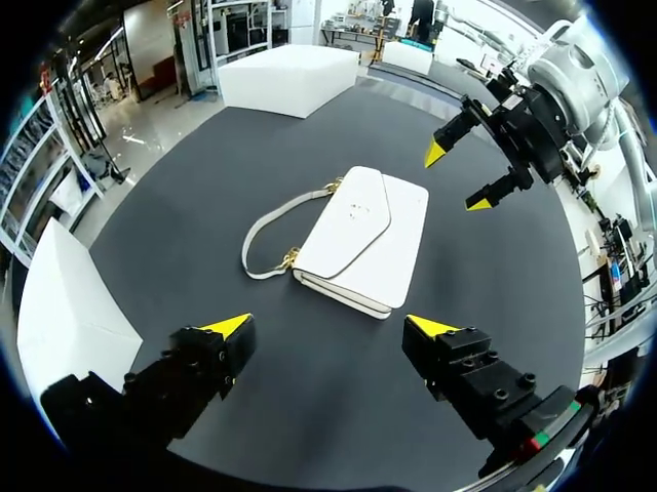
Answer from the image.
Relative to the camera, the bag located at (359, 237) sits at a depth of 26.3 centimeters.
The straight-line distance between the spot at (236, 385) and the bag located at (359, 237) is 24.8 centimeters.
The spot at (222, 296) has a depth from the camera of 27.1 centimeters.
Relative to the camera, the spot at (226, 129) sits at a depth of 47.6 centimeters.
